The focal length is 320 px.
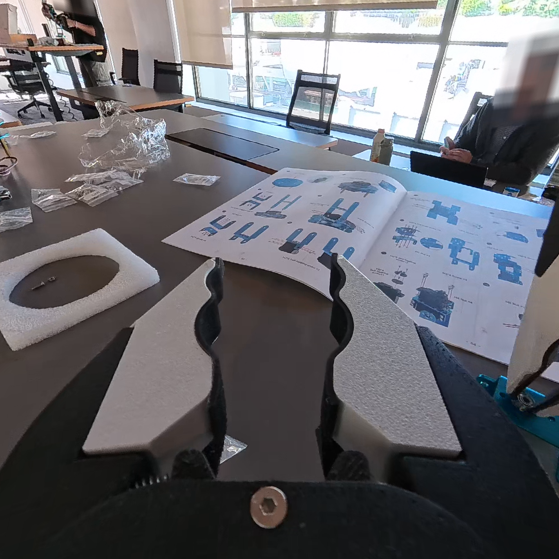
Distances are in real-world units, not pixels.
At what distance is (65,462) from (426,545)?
0.210ft

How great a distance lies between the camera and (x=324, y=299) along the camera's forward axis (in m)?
0.28

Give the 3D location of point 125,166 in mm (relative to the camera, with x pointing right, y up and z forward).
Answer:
(-254, 186, 525)

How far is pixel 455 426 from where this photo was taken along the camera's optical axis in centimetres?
6.5

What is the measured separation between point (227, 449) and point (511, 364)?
0.15 meters

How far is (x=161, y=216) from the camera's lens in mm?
395

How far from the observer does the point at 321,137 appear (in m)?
2.24

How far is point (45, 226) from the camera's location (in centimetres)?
37.1

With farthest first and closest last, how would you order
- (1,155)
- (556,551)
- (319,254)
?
(1,155)
(319,254)
(556,551)

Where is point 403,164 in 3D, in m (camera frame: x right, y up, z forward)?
(0.706, 0.652, 1.817)

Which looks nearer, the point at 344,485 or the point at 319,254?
the point at 344,485

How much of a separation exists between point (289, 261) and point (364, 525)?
258 mm

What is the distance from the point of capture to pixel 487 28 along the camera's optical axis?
8.531ft

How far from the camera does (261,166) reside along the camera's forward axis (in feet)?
1.82

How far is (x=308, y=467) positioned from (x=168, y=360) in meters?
0.12

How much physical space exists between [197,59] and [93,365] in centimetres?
567.4

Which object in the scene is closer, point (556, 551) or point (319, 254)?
point (556, 551)

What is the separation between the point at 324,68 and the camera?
11.850 ft

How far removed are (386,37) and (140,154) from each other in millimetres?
3519

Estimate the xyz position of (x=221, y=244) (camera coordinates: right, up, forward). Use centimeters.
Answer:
(-6.3, 3.7, 34.1)

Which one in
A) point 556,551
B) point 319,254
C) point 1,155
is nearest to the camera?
point 556,551

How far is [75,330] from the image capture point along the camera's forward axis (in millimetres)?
241

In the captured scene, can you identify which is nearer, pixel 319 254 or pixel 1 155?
pixel 319 254
